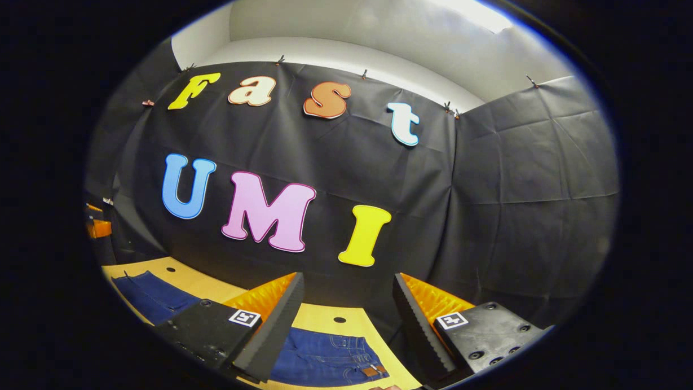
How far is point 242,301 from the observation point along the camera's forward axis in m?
0.082

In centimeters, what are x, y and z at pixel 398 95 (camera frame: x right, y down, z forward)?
(30.1, -64.9, 85.7)

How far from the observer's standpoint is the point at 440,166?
81.2cm

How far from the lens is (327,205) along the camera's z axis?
70.0 centimetres

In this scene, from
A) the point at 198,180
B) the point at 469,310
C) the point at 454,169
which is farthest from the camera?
the point at 454,169

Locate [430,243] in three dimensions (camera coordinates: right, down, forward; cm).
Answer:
(40.0, 26.0, 76.4)

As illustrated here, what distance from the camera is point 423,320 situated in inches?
2.70

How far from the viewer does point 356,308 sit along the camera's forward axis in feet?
2.309

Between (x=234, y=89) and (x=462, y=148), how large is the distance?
1.246m

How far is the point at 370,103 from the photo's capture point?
2.576 ft

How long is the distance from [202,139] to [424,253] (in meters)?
1.194

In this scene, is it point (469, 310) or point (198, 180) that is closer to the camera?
point (469, 310)

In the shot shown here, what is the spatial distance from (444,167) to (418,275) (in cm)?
62.2

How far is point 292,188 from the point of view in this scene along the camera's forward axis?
0.674m

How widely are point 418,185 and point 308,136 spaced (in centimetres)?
54.0

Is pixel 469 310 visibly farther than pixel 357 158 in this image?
No

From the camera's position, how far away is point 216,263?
1.944 feet

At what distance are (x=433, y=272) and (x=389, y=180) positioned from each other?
0.547m

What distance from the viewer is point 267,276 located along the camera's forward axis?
0.642 m

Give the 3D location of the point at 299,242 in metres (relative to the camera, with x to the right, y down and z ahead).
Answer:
(-0.185, 0.209, 0.665)

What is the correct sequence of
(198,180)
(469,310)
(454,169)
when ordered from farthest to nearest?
(454,169)
(198,180)
(469,310)

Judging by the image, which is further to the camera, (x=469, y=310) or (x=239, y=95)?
(x=239, y=95)

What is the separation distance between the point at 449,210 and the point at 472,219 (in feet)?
0.513
